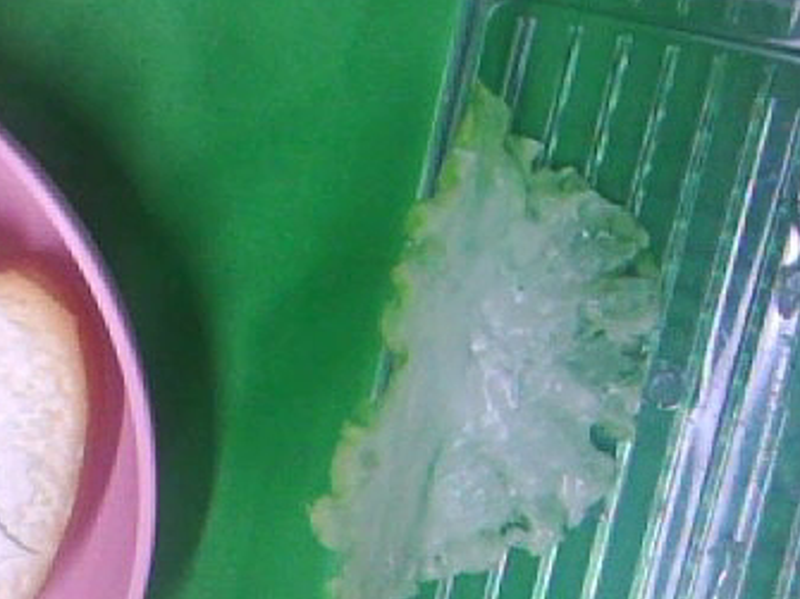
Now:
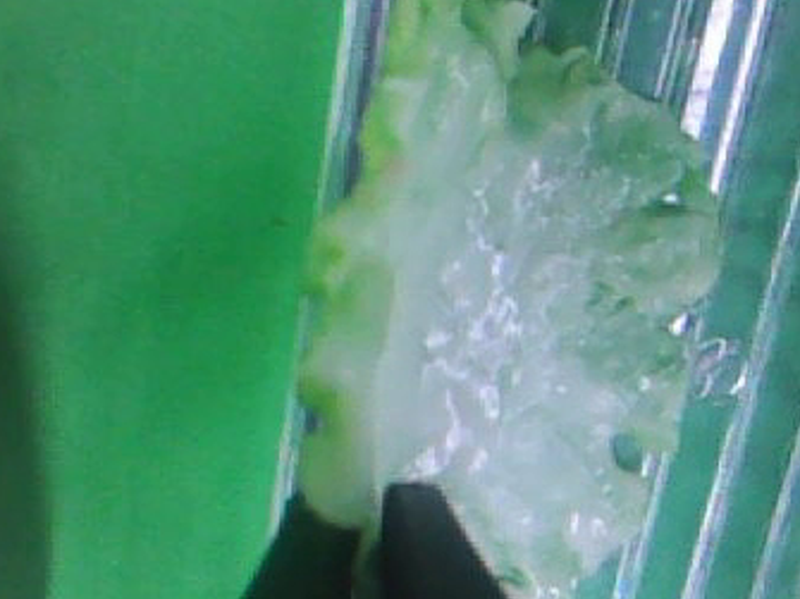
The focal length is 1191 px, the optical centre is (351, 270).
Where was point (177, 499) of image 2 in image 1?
[301, 446]
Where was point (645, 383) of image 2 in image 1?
[613, 387]
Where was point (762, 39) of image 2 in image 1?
[690, 171]
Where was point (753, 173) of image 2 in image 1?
[686, 255]
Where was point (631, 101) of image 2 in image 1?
[603, 203]
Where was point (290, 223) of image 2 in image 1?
[390, 264]
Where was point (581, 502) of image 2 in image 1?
[569, 469]
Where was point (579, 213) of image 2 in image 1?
[570, 272]
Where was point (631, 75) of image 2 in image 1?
[605, 187]
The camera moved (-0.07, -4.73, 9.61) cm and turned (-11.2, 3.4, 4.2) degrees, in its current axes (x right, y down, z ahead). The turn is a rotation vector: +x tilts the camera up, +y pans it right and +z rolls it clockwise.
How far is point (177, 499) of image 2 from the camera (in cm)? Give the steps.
Same point in image 1: (301, 446)
Lens distortion: small
With the camera's turn undone = (301, 446) rotated by (11.2, -3.4, -4.2) degrees = (235, 218)
Shift in y = 218 - 499 = -281 px
Pixels from centre = 218 - 270 = -52 px
Depth = (focal length × move down - pixels from centre × move ahead) / shift = (1191 × (-4.73) - (-52) × 9.61) / (-281) = (-5633.43 - (-499.72)) / (-281) = -5133.71 / (-281) = 18.3 cm
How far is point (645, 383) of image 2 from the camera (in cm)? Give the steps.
Same point in image 1: (613, 387)
Lens distortion: small
With the camera's turn undone = (613, 387) rotated by (11.2, -3.4, -4.2) degrees = (539, 137)
Shift in y = 137 - 383 = -246 px
Pixels from centre = 137 - 270 = -133 px
Depth = (focal length × move down - pixels from centre × move ahead) / shift = (1191 × (-4.73) - (-133) × 9.61) / (-246) = (-5633.43 - (-1278.13)) / (-246) = -4355.3 / (-246) = 17.7 cm
